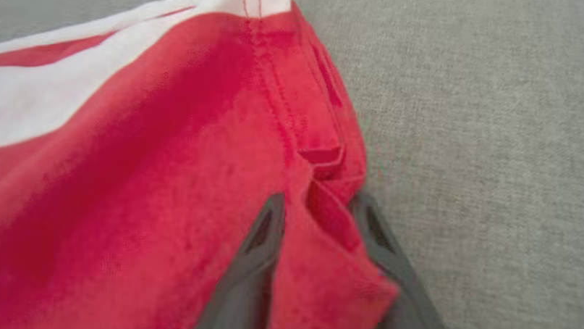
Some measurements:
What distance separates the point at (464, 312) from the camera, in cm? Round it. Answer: 9 centimeters.
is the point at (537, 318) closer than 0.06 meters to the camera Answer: Nope.
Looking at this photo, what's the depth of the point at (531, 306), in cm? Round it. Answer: 9 centimeters.
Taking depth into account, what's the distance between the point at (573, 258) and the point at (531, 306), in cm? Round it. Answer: 2 centimeters.
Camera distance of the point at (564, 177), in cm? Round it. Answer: 10 centimeters.
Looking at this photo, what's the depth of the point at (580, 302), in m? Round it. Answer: 0.09 meters.
